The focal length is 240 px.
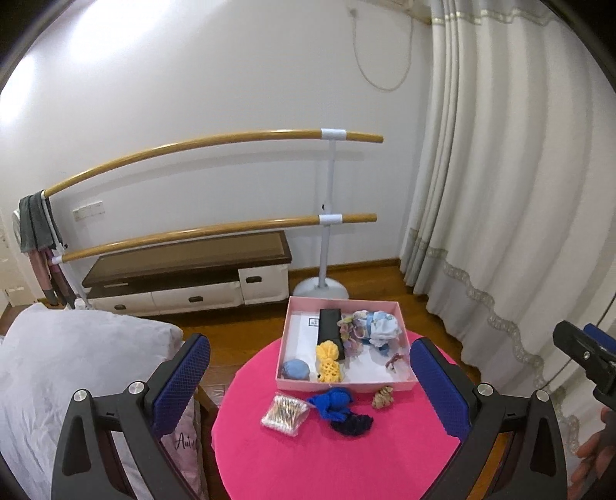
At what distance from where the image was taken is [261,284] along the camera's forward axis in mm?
1491

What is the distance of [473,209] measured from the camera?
3.529 feet

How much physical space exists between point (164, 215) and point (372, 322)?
1384 mm

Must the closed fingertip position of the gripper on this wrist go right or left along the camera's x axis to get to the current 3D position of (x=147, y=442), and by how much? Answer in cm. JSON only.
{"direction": "left", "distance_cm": 4.4}

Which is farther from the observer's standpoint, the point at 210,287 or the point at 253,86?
the point at 210,287

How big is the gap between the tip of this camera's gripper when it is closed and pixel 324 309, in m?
0.53

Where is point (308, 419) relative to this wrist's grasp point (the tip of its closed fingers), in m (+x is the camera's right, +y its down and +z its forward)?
(0.000, 0.277, 0.306)

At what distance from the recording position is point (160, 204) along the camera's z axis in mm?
1278

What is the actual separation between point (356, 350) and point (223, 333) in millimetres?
1084

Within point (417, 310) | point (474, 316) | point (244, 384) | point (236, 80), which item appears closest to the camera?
point (244, 384)

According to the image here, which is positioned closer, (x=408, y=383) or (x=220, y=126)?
(x=408, y=383)

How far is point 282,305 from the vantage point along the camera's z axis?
166.3 cm

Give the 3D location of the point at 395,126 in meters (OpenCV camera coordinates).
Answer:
(0.544, -0.893, 1.278)

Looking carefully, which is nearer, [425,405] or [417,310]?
[425,405]

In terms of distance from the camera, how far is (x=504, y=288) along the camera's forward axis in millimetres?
931

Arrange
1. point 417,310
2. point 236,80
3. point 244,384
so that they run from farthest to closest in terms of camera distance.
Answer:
point 417,310, point 236,80, point 244,384

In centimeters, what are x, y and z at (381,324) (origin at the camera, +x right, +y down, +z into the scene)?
(17.9, 13.9, 57.4)

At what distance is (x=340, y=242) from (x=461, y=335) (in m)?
1.08

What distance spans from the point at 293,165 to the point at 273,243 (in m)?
0.49

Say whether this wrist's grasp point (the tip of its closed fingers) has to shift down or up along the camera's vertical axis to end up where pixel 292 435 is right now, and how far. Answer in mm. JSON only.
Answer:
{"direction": "down", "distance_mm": 295}

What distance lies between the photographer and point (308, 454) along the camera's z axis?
371 millimetres

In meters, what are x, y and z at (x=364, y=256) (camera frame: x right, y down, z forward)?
(0.445, -0.092, 1.920)

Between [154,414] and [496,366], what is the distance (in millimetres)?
1514

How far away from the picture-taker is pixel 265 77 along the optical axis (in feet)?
3.18

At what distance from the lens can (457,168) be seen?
43.35 inches

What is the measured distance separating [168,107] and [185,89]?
0.13 m

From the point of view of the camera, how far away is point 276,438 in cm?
39.6
